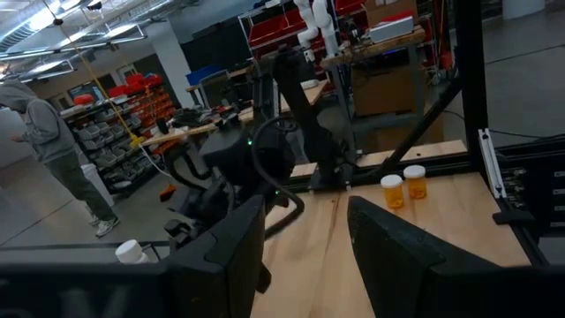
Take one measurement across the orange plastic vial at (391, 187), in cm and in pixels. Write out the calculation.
Physical size ≈ 7.5 cm
Opposite edges: (390, 175), (393, 207)
Size in pixels = √((393 − 390)² + (207 − 175)²) = 32 px
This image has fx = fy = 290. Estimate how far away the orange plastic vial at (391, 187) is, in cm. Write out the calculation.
Distance = focal length × physical size / size in pixels = 290 × 7.5 / 32 = 68.0 cm
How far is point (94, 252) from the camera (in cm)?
271.2
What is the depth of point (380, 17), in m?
2.57
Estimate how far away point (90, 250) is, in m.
2.78
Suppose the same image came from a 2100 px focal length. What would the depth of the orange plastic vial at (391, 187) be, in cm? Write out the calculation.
Distance = focal length × physical size / size in pixels = 2100 × 7.5 / 32 = 492.2 cm
